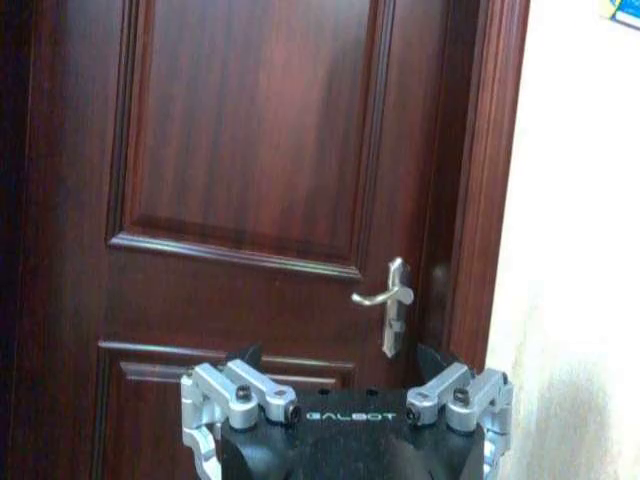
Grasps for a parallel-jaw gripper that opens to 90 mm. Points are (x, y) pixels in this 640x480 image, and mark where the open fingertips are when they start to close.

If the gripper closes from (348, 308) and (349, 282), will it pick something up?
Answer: No

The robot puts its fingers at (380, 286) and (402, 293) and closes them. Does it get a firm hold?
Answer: No

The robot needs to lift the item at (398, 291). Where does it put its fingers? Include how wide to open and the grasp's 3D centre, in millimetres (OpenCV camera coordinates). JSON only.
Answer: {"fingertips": [[376, 306], [377, 281]], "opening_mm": 36, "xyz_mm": [96, 74, 605]}

